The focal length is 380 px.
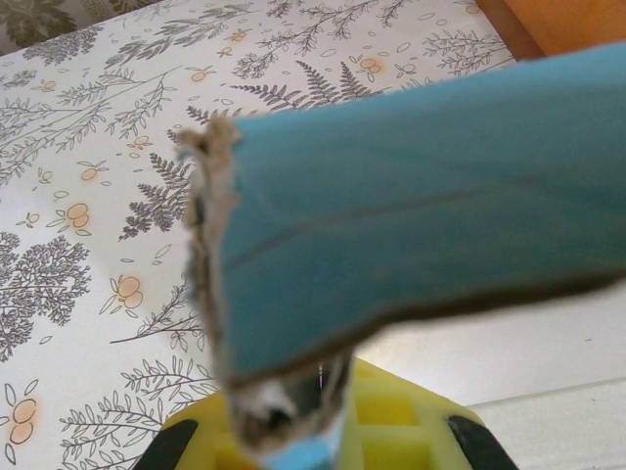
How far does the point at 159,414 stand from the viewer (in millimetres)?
147

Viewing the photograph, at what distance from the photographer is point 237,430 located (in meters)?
0.062

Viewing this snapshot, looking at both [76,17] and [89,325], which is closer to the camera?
[89,325]

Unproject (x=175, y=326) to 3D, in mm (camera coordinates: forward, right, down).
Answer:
(164, -61, 39)

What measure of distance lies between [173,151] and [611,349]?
0.217 metres

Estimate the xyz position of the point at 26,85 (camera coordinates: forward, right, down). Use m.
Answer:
(0.259, -0.199, -0.103)

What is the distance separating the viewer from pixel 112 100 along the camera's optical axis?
24.0cm

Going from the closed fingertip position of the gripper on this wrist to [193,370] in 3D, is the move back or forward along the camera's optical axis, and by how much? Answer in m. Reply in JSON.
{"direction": "forward", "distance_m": 0.060}

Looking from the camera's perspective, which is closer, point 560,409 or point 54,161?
point 560,409

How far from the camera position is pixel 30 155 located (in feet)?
0.743

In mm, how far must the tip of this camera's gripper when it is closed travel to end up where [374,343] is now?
62

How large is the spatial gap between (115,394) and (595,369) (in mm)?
183

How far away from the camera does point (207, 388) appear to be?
15.0 cm

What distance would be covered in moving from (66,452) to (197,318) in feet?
0.223

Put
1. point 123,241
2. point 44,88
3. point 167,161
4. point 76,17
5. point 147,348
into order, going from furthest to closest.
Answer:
point 76,17 → point 44,88 → point 167,161 → point 123,241 → point 147,348

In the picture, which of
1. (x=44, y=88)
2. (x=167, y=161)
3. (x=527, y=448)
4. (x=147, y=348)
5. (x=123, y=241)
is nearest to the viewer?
(x=527, y=448)

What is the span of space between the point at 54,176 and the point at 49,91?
0.260 feet

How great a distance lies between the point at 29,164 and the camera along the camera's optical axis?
0.222 meters

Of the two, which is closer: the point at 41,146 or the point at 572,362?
the point at 572,362

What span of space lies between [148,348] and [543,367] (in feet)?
0.511

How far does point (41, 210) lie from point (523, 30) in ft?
0.906

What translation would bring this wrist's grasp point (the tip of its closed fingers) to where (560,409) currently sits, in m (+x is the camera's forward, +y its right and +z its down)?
(0.037, 0.083, 0.026)

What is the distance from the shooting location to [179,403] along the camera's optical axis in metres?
0.148

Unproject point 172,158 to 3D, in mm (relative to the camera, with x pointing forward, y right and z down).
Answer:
(211, -80, -43)

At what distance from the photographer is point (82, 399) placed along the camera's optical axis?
15.4cm

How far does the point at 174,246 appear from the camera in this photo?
18.3 cm

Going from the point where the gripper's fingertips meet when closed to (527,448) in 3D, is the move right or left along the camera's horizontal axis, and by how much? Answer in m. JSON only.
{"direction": "right", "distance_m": 0.069}
